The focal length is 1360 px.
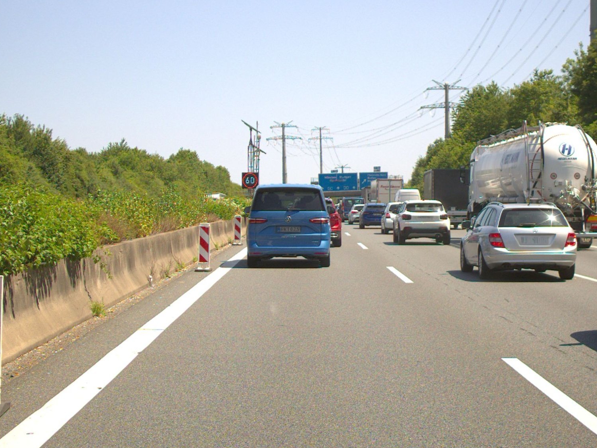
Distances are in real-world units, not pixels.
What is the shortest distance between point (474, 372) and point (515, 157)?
33.7 m

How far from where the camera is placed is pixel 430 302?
20.0 meters

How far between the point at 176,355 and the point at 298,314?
490 cm

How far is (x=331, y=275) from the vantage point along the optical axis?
1070 inches

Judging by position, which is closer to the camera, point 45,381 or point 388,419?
point 388,419

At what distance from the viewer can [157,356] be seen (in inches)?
519

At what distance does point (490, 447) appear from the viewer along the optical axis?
27.7 feet

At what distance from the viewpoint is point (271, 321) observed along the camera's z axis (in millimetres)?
17038

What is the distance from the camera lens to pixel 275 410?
9.87m

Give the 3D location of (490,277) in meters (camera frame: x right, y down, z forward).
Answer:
(3.74, 1.03, 26.55)

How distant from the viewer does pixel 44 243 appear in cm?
1407

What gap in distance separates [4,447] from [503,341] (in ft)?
23.9

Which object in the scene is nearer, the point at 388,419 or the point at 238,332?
the point at 388,419

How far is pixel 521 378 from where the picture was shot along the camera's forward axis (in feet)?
38.1

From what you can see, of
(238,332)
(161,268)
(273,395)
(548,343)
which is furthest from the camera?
(161,268)

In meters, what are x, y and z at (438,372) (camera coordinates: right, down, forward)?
(1.23, 1.30, 12.01)

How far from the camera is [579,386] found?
36.7 ft

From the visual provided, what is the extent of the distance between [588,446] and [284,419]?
2.23 m

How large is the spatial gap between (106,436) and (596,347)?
674cm

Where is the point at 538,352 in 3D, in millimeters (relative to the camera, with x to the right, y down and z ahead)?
(2397, 1273, 13578)

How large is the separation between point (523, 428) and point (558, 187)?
1244 inches

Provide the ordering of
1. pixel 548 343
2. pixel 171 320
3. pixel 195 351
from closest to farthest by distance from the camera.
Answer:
pixel 195 351, pixel 548 343, pixel 171 320

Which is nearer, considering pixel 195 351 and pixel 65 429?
pixel 65 429
